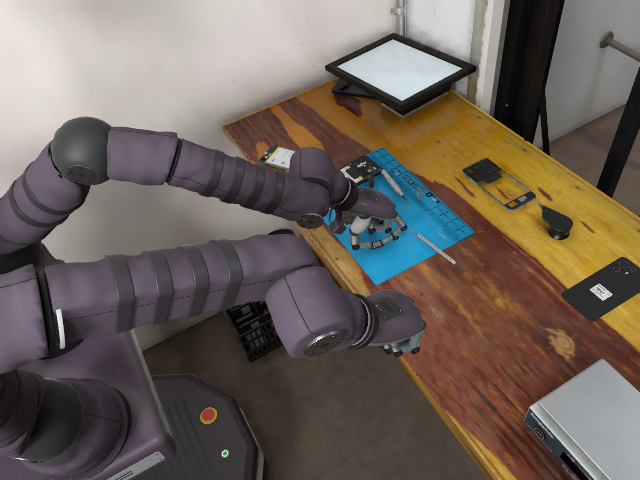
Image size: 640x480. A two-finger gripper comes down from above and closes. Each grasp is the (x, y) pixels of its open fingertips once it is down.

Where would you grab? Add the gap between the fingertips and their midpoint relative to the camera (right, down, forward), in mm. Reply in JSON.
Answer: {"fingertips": [[534, 219], [574, 233]], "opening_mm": 82, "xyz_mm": [482, -28, 1095]}

